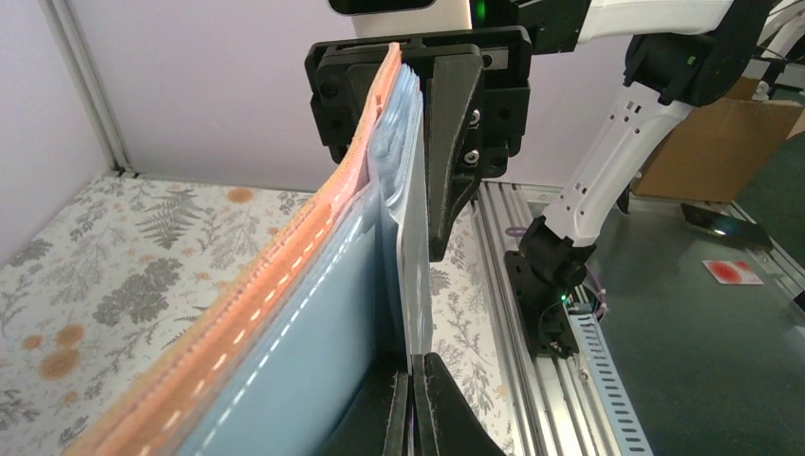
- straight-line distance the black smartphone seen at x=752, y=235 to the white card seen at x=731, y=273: 15.1 cm.
